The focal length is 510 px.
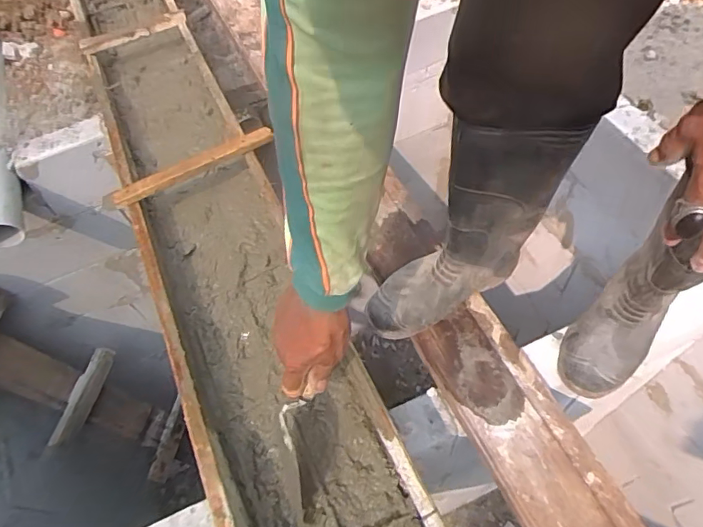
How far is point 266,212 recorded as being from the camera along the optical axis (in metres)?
0.893

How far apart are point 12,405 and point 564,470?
4.652 feet

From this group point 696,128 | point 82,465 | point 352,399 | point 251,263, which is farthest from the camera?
point 82,465

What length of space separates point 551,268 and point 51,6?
157.8 centimetres

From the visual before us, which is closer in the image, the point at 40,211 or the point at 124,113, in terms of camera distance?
the point at 124,113

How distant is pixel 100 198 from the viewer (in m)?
1.244

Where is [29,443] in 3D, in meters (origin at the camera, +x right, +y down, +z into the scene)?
(-0.904, 0.506, 1.426)

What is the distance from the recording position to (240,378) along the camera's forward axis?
0.749 metres

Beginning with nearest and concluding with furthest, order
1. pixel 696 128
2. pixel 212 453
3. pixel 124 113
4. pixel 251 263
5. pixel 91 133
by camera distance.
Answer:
pixel 696 128, pixel 212 453, pixel 251 263, pixel 124 113, pixel 91 133

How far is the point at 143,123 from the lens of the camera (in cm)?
105.3

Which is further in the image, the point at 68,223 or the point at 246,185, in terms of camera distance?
the point at 68,223

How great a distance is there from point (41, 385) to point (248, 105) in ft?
3.319

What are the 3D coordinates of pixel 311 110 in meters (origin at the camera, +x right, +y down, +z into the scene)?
(-0.029, -0.111, 0.369)

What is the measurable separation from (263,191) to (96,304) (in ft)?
3.310

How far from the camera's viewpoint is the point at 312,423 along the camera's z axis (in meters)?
0.716

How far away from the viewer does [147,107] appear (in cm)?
107.6

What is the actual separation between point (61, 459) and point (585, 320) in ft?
4.671

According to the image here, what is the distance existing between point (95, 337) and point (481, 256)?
4.395 feet

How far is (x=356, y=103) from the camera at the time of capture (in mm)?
371

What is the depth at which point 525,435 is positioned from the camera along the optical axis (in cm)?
70.4

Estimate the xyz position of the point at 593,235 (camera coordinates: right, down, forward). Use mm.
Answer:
(583, -68, 1234)

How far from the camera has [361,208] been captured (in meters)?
0.445

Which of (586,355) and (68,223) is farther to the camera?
(68,223)
